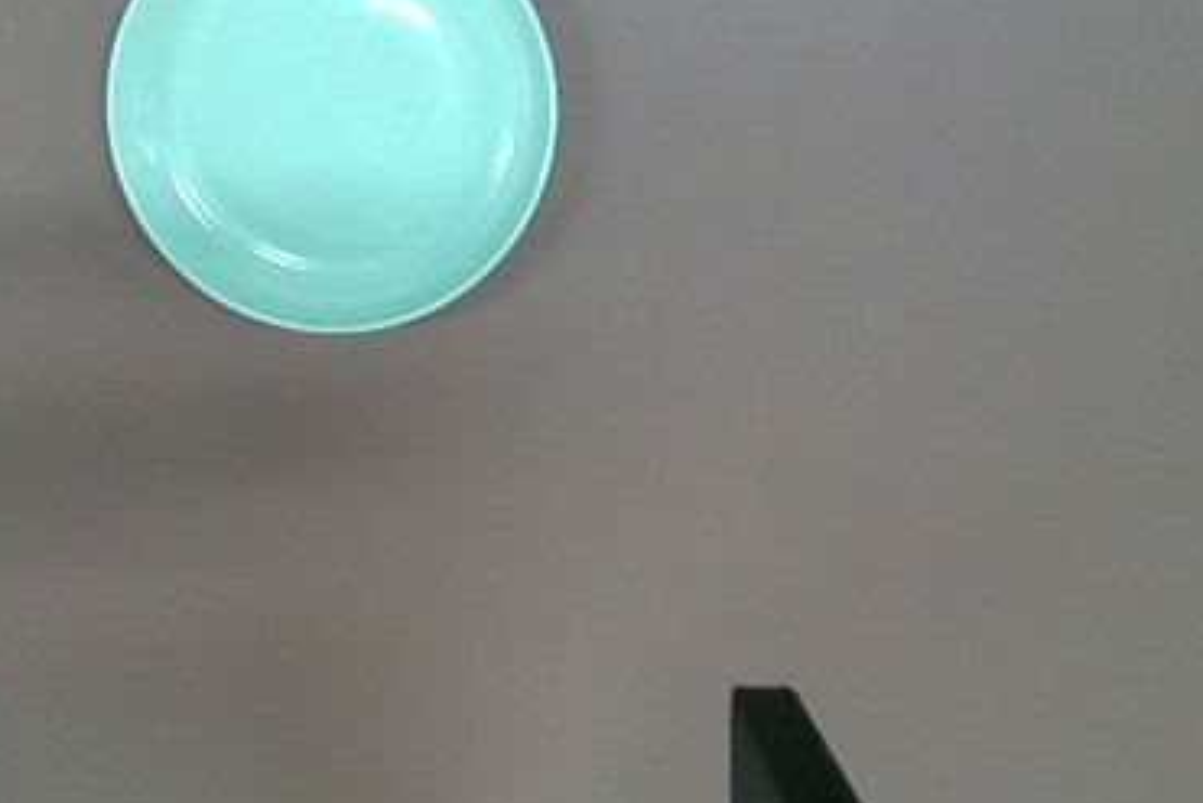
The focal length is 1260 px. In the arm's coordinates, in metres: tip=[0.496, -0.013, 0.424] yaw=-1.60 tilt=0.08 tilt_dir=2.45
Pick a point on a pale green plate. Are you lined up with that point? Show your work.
Pale green plate: at (330, 56)
Spot straight below the gripper: (455, 221)
Gap right in the picture ≈ -0.056 m
Gap up in the picture ≈ 0.075 m
Picture right, in the arm's axes = (cos(yaw), sin(yaw)) = (cos(-1.60), sin(-1.60)) = (-0.029, -1.000)
Picture up, in the arm's axes = (-sin(yaw), cos(yaw)) = (1.000, -0.029)
Move = gap right × picture right + gap up × picture up = -0.056 × (-0.029, -1.000) + 0.075 × (1.000, -0.029) = (0.077, 0.054) m
New position = tip + move = (0.496, -0.013) + (0.077, 0.054) = (0.573, 0.041) m
Length of the move = √(0.077² + 0.054²) = 0.094 m
Lined up (within 0.02 m)? 0.094 ≥ 0.02, so no
